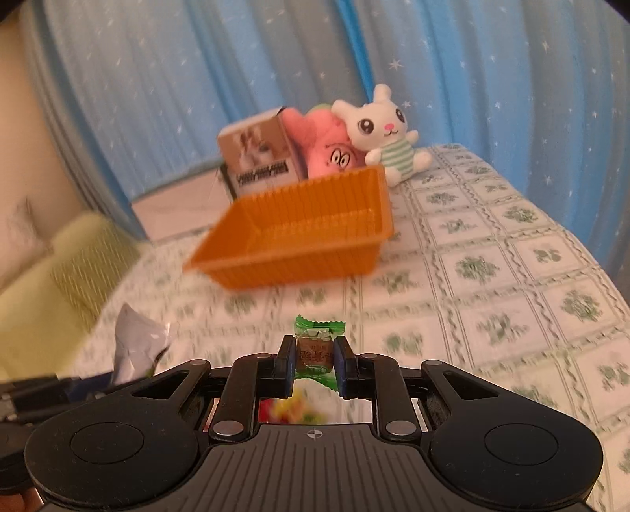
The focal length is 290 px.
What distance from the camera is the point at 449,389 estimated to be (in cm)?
7.0

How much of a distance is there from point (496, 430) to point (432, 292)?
272 mm

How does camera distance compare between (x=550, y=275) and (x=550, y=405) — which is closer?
(x=550, y=405)

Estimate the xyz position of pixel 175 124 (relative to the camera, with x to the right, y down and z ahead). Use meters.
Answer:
(-0.483, -0.517, 0.853)

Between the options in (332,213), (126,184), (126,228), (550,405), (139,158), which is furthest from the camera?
(126,228)

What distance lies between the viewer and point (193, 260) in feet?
1.260

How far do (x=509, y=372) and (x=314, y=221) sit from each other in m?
0.381

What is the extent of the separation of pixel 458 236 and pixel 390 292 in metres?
0.130

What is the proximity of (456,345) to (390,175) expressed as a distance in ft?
1.117

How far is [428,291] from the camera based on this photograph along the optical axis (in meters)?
0.309

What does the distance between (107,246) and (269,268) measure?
116.8 centimetres

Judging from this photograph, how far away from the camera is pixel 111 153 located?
1044 millimetres

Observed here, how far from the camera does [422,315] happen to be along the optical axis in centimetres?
28.6

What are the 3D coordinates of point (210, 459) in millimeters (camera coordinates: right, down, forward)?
(-20, 36, 46)

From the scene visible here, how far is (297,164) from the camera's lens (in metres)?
0.557

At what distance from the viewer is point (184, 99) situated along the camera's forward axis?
777mm

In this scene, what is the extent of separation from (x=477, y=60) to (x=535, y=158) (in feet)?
1.009

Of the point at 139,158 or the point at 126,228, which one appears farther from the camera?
the point at 126,228

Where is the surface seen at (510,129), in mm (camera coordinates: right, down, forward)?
(520, -378, 584)

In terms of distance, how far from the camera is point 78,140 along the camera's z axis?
39.05 inches

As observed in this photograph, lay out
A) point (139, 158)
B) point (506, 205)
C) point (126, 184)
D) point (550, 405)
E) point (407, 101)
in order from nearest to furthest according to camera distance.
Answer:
point (550, 405), point (506, 205), point (407, 101), point (139, 158), point (126, 184)

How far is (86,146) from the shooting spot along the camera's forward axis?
40.24 inches

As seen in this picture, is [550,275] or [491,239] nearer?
[550,275]
